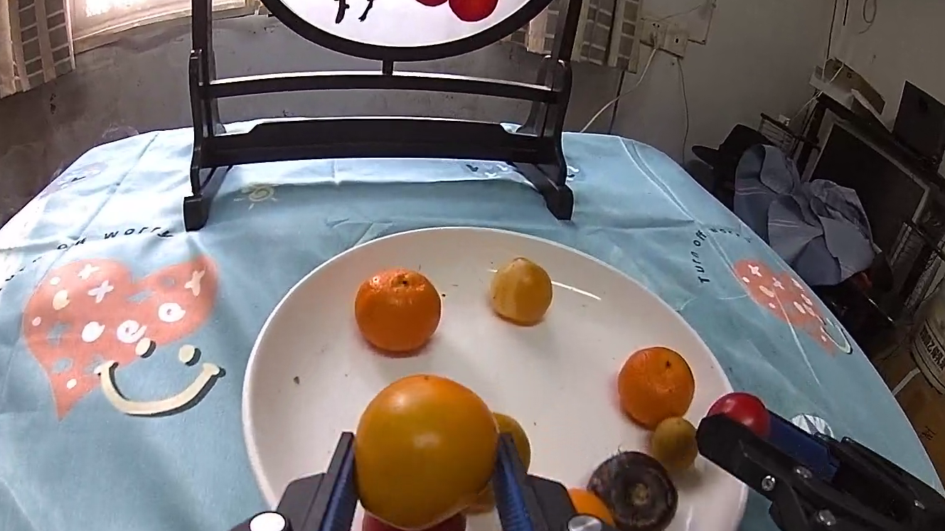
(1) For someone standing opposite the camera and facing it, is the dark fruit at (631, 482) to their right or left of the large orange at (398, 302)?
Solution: left
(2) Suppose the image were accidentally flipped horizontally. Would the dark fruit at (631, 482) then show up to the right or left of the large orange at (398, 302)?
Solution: left
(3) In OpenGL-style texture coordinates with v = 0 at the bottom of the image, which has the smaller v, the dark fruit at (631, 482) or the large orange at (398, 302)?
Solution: the dark fruit
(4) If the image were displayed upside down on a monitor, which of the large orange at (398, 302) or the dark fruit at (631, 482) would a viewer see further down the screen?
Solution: the large orange
